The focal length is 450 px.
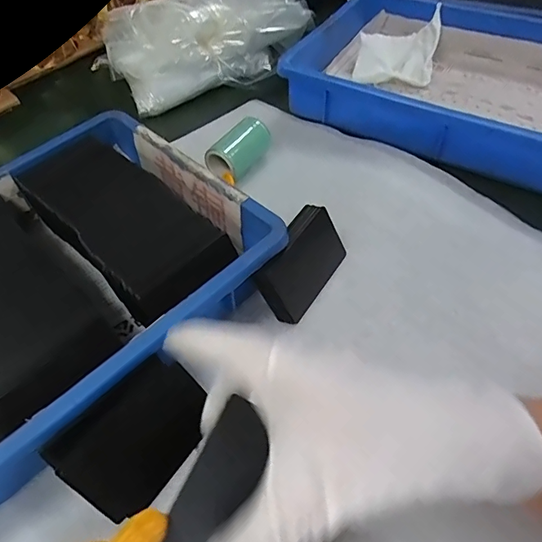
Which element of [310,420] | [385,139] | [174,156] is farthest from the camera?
[385,139]

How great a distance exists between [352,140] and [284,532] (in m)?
0.394

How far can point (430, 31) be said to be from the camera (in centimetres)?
55.6

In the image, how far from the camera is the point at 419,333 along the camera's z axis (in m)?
0.355

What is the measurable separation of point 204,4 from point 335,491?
51.6 cm

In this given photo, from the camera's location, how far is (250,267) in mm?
329

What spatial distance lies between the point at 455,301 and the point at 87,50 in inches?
21.67

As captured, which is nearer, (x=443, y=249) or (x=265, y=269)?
(x=265, y=269)

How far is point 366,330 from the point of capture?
355 millimetres

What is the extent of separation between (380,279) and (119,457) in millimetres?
242

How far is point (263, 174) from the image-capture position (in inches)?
18.56

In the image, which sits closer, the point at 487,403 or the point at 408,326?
the point at 487,403

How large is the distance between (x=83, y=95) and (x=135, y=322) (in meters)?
0.359

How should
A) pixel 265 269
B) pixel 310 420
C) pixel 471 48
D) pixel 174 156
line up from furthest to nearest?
1. pixel 471 48
2. pixel 174 156
3. pixel 265 269
4. pixel 310 420

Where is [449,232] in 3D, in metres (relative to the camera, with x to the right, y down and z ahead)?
(0.158, -0.034, 0.408)

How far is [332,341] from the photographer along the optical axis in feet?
1.134

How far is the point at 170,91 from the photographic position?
51.8 cm

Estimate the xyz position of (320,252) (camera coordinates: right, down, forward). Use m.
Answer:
(0.041, -0.015, 0.374)

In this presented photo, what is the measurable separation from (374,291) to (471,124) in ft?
0.584

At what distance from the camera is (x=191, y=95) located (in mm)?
531

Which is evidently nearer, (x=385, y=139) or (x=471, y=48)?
(x=385, y=139)

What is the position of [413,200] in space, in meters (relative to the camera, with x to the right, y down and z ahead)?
(0.132, -0.066, 0.424)

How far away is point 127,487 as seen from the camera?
28.2 cm
